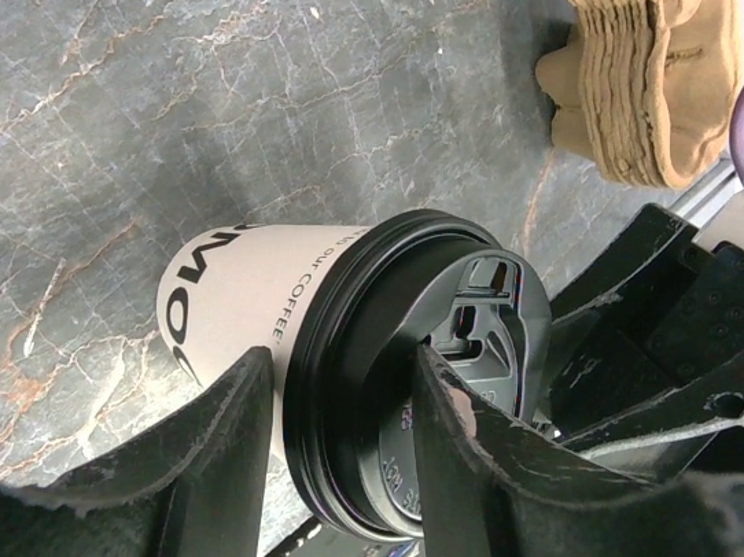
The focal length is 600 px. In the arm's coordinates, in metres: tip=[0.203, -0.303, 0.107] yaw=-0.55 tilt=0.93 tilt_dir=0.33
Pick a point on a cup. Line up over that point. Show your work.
Cup: at (339, 295)
Spot straight below the gripper: (339, 361)
Error right in the image ≈ -0.002 m
Error up in the image ≈ 0.018 m
Image right, in the arm's axes = (cos(yaw), sin(yaw)) = (cos(-0.55), sin(-0.55)) = (0.853, -0.523)
Image up, in the arm's axes = (-sin(yaw), cos(yaw)) = (0.523, 0.853)
Move = error right * image right + error up * image up = -0.002 * (0.853, -0.523) + 0.018 * (0.523, 0.853) = (0.008, 0.016) m
New position = tip + move = (0.203, -0.303) + (0.008, 0.016) = (0.211, -0.287) m
Length of the move = sqrt(0.008^2 + 0.016^2) = 0.018 m
Already lined up (within 0.02 m)? 0.018 < 0.02, so yes
